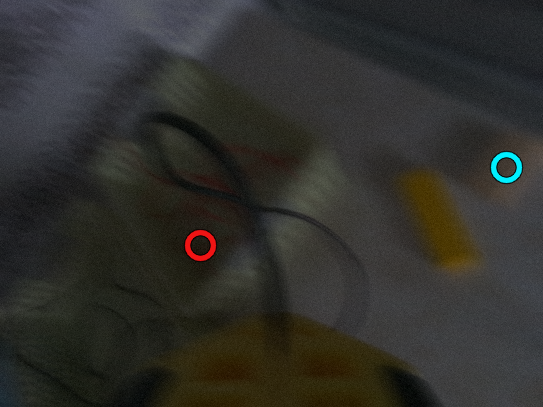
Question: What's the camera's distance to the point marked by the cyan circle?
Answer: About 277 millimeters

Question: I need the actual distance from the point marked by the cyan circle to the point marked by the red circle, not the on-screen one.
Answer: About 332 millimeters

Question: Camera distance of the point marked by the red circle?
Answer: About 421 millimeters

